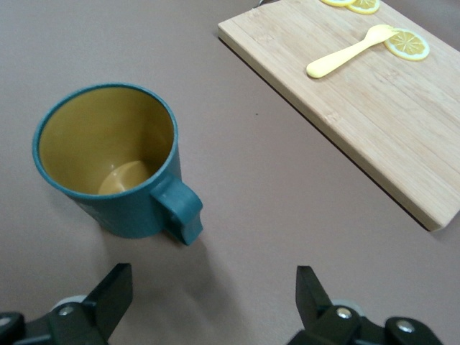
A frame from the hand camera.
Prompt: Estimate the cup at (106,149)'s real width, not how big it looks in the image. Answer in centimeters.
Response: about 6.6 cm

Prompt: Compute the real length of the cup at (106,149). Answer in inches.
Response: about 4.5 in

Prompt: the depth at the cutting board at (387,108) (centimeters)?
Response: about 30.5 cm

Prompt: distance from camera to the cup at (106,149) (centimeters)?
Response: about 22.6 cm

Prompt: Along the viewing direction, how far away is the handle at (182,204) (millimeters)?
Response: about 163 mm

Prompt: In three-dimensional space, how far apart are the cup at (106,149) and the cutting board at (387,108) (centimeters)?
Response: about 29.0 cm

